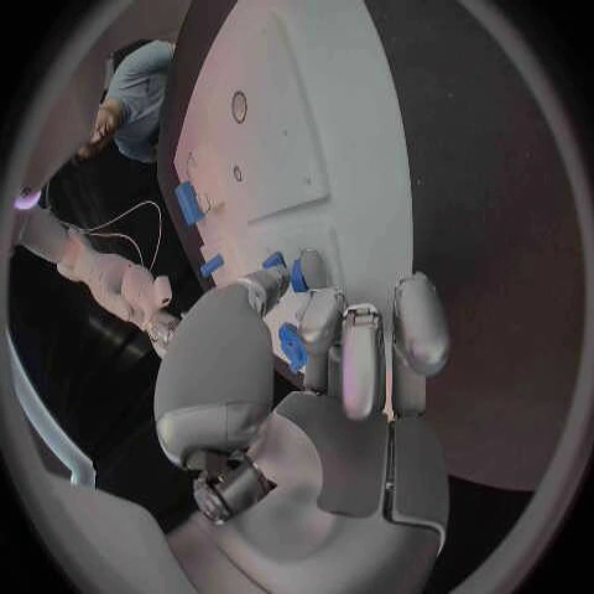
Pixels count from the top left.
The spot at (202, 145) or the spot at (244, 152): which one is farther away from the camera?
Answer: spot at (202, 145)
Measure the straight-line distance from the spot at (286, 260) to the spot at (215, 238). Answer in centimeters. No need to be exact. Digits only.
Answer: 17
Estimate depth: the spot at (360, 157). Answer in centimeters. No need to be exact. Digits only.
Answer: 8
